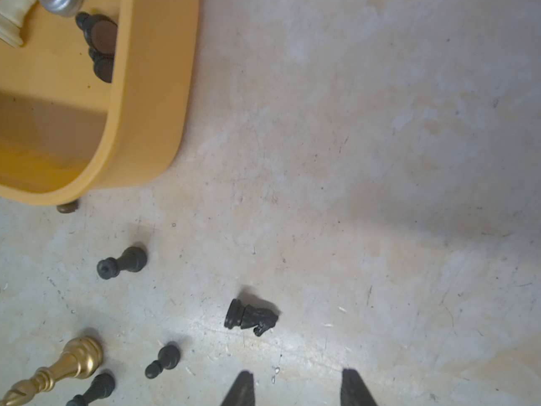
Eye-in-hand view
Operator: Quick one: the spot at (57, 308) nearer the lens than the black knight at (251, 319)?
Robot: Nope
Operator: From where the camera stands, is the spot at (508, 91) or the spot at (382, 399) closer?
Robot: spot at (508, 91)
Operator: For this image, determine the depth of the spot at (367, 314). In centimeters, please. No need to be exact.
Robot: 16
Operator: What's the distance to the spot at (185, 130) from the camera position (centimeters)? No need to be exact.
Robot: 19
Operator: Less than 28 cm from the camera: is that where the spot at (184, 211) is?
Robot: Yep
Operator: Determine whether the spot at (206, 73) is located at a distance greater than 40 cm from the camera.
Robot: Nope
